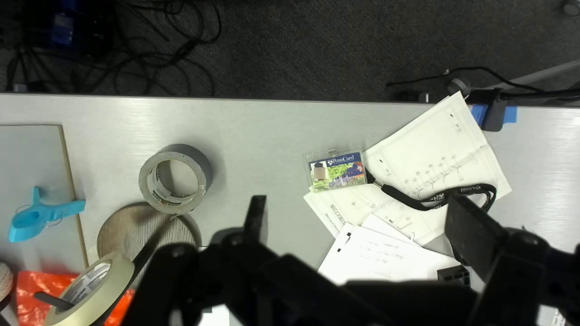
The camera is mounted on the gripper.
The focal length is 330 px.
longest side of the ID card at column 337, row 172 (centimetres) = 8.8
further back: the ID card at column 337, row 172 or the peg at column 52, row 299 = ID card
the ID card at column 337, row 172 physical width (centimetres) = 5.5
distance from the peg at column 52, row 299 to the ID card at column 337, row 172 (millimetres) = 413
